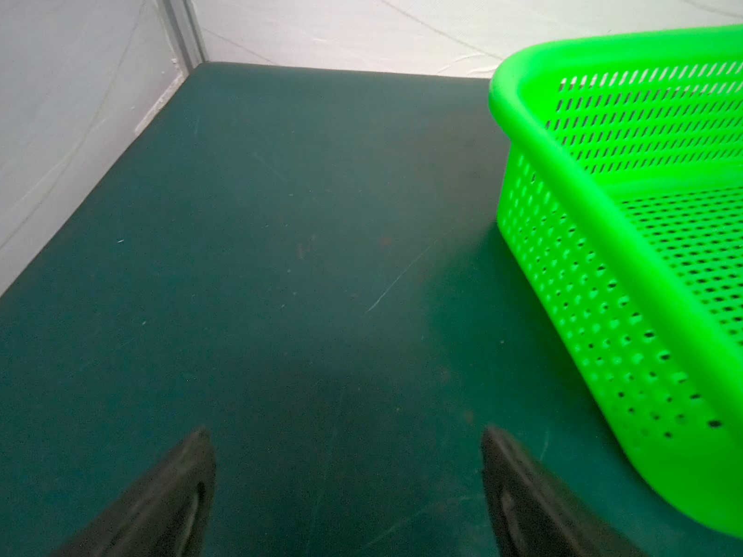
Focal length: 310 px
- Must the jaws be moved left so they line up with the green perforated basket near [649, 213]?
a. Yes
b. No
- b
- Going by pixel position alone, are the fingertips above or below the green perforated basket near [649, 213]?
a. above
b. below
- b
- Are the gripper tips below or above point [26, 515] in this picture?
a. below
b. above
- b
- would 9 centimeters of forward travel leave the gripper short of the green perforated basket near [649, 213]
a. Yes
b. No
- a
